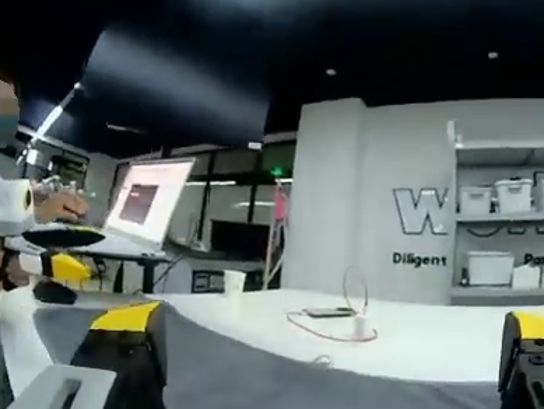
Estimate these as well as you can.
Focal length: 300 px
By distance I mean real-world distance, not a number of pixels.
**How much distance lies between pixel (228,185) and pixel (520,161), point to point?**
3.97 m.

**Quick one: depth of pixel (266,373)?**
0.37 m.

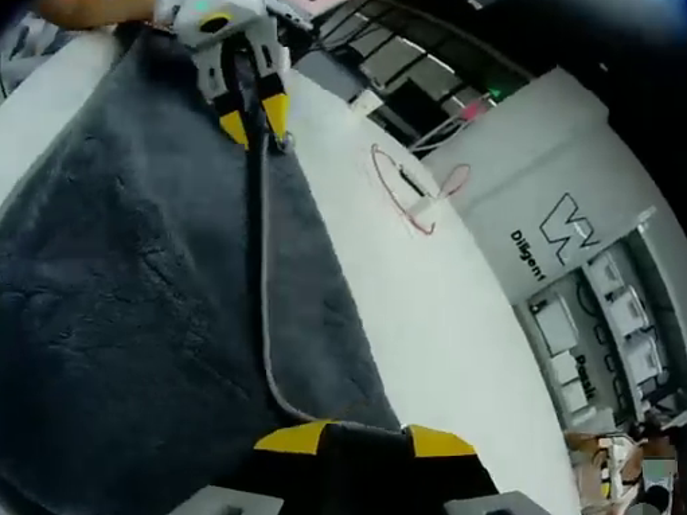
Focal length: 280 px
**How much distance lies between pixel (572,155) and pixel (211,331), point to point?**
3.05 m.

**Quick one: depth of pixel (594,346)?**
1.34 m.

